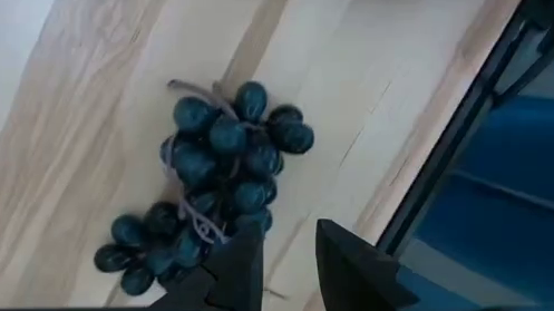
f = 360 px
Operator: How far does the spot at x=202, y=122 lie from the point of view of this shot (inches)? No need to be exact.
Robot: Around 7 in.
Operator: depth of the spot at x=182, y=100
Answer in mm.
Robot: Around 167 mm.
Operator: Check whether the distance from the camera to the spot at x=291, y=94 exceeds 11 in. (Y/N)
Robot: N.
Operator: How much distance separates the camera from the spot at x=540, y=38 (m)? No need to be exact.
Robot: Around 0.23 m.
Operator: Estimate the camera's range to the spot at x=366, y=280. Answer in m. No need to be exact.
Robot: Around 0.07 m.
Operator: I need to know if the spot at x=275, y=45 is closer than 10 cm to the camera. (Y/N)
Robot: N.
